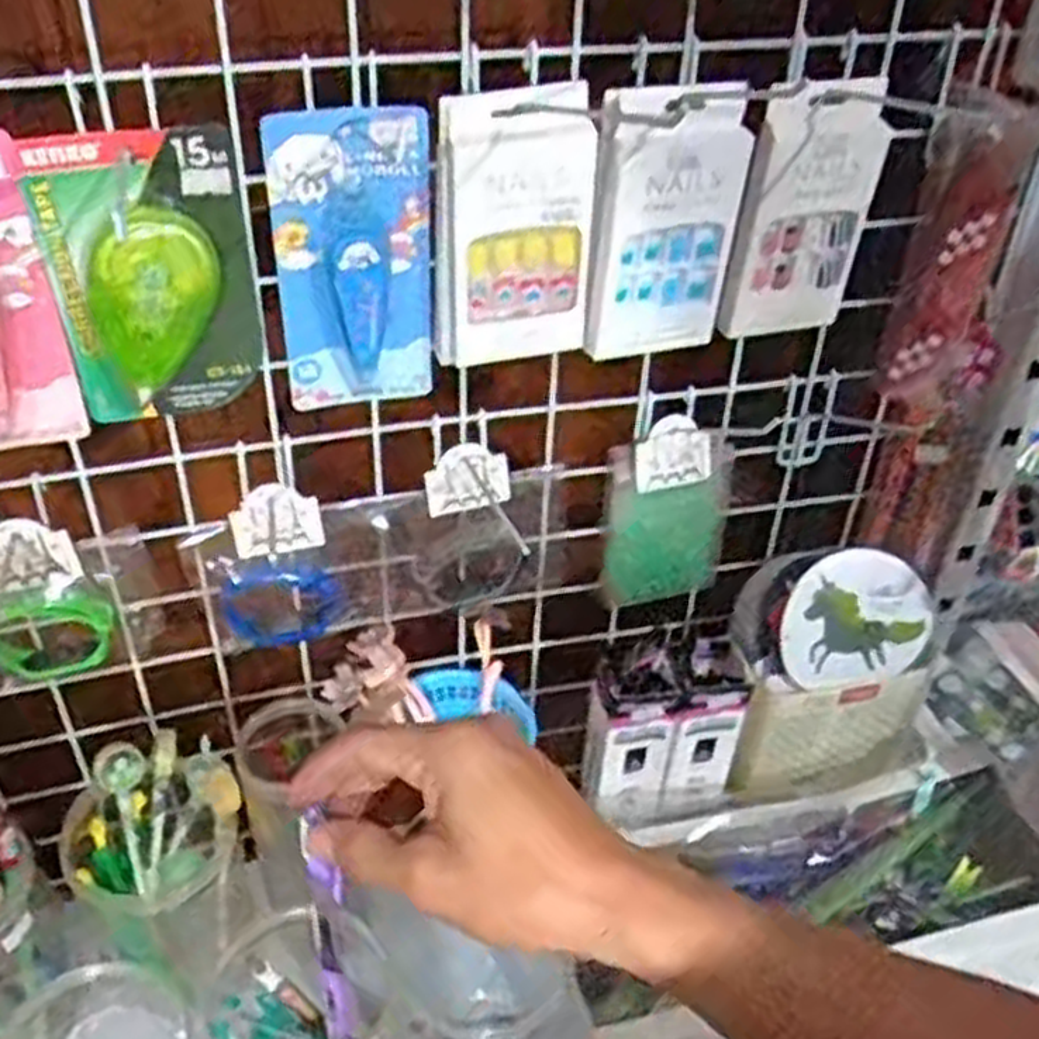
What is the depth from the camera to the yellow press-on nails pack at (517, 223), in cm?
52.5
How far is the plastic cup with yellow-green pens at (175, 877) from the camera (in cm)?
65.4
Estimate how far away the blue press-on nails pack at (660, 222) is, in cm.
54.4
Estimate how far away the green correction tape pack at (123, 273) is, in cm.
51.0
